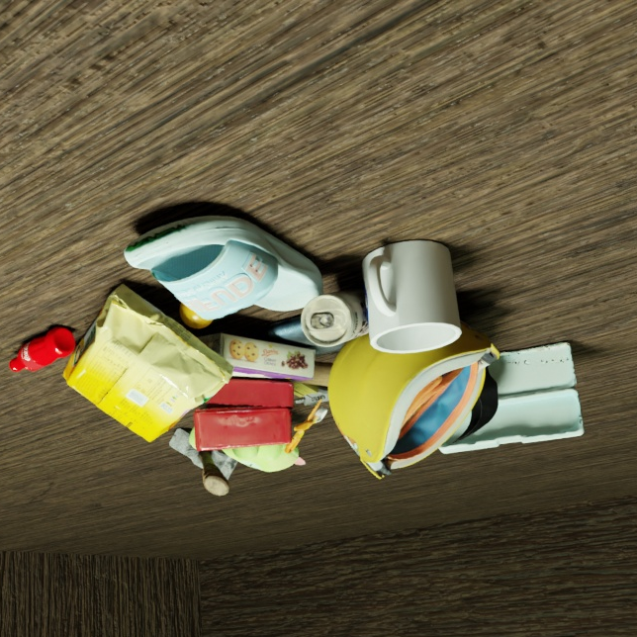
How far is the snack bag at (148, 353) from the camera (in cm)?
105.6
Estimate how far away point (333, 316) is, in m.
0.939
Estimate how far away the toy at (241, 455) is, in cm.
148.3
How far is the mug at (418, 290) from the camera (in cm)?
92.4
